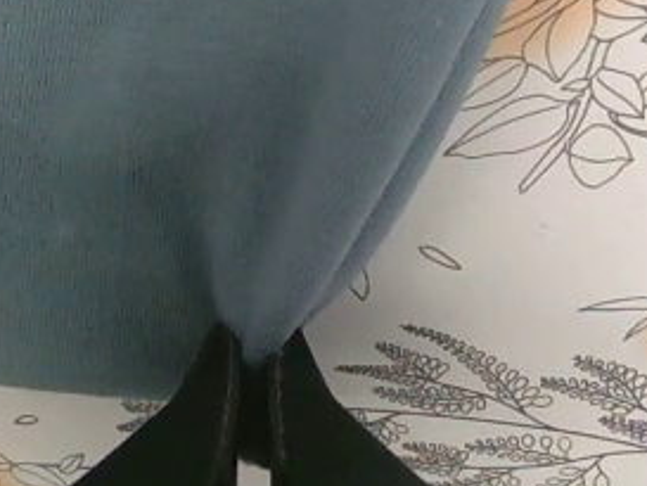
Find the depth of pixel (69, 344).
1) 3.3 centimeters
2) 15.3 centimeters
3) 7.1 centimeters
2
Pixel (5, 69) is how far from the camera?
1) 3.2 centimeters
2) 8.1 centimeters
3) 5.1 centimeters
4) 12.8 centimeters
4
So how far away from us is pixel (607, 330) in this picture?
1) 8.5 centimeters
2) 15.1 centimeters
2
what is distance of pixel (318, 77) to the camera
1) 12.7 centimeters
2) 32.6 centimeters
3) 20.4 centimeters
1
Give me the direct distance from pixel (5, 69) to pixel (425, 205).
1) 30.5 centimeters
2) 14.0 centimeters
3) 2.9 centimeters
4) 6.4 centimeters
4
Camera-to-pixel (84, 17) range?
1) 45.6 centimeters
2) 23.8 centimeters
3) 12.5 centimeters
3
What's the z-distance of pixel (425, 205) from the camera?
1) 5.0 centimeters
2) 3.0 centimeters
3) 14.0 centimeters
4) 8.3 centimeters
3
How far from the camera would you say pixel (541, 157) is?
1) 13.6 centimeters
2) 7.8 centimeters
1
